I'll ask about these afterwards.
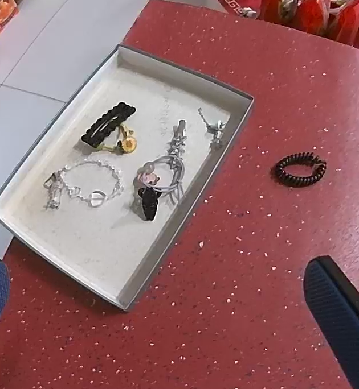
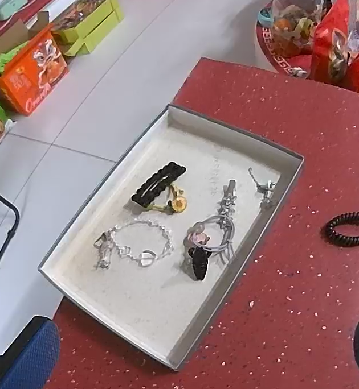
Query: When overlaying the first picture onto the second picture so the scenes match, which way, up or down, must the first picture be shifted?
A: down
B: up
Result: A: down
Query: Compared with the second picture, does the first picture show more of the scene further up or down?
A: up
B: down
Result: B: down
